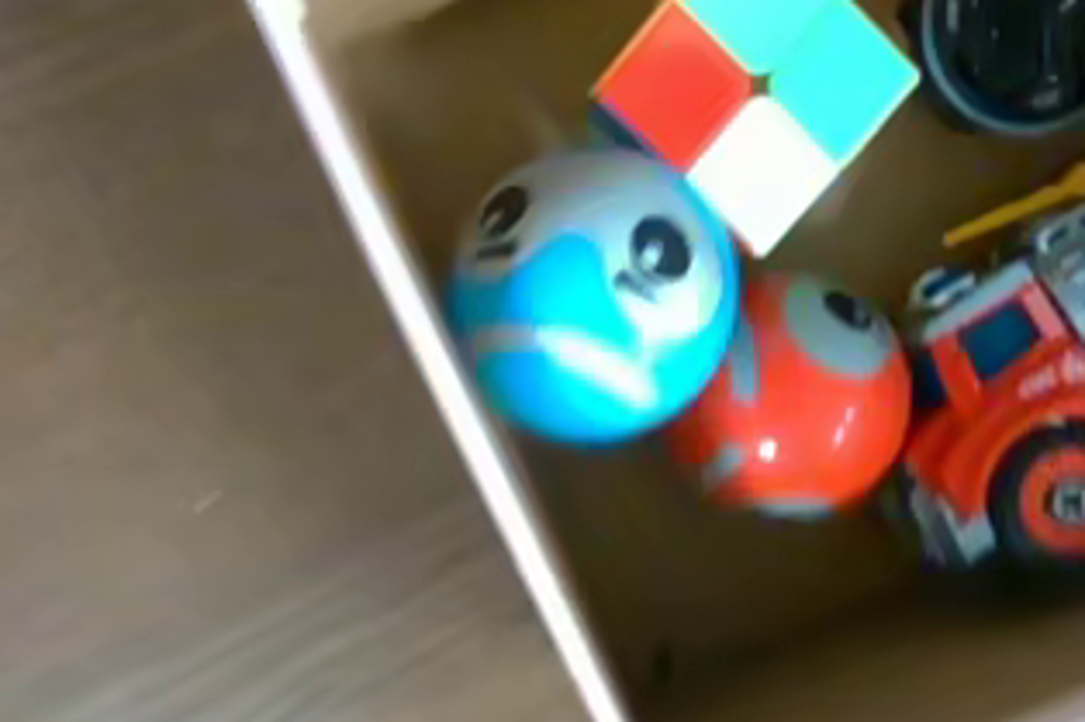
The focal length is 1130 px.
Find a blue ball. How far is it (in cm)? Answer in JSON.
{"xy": [589, 285], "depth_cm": 20.9}
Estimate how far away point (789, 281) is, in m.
0.249
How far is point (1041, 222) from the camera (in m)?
0.263
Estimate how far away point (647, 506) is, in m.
0.308
